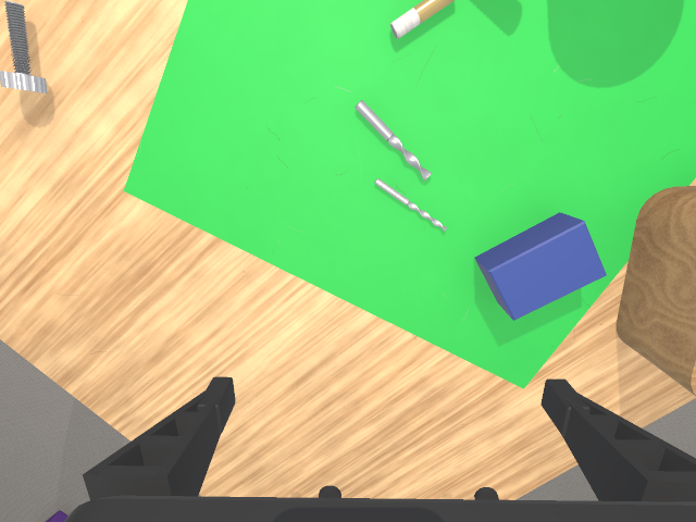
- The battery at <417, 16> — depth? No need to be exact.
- ~24 cm
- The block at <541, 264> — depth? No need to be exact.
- ~26 cm
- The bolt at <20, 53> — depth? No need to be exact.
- ~25 cm
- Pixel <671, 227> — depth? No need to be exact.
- ~26 cm
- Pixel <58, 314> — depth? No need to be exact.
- ~32 cm
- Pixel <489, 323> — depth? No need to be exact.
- ~32 cm
